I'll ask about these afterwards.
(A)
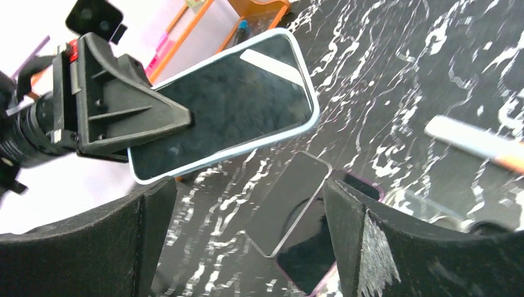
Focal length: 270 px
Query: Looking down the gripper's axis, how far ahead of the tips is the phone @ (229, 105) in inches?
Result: 2.5in from the fingertips.
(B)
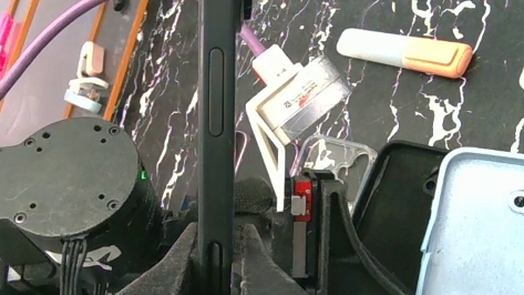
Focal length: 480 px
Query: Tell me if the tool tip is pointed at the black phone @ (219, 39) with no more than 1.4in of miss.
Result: no
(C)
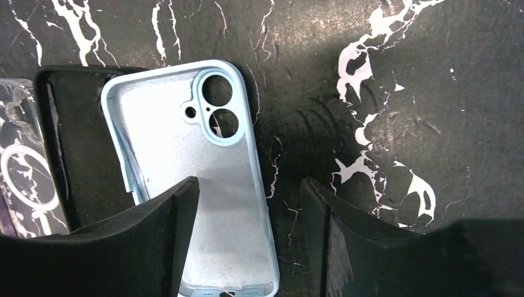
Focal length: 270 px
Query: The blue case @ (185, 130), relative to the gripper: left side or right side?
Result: left
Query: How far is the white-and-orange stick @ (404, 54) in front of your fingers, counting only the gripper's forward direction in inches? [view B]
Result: Something like 8.2in.
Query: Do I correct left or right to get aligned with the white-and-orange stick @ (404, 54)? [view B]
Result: I'd say right.
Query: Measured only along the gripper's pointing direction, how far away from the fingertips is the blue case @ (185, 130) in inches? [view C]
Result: Roughly 0.9in.
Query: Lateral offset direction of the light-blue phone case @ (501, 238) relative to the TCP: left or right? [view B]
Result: Right, that's it.
